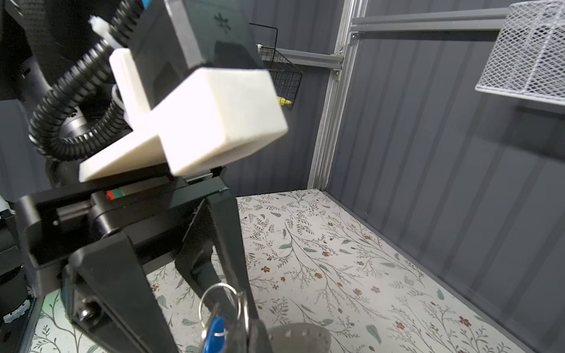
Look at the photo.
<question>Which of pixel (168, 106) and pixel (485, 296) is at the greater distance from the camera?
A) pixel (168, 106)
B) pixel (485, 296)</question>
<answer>B)</answer>
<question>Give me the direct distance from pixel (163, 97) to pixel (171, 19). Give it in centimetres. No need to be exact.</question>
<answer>2cm.</answer>
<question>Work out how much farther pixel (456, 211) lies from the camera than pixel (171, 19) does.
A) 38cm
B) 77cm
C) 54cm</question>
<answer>C)</answer>
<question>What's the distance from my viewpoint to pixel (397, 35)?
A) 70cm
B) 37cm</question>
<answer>A)</answer>
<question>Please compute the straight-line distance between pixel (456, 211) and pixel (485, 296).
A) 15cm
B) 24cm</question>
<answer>A)</answer>
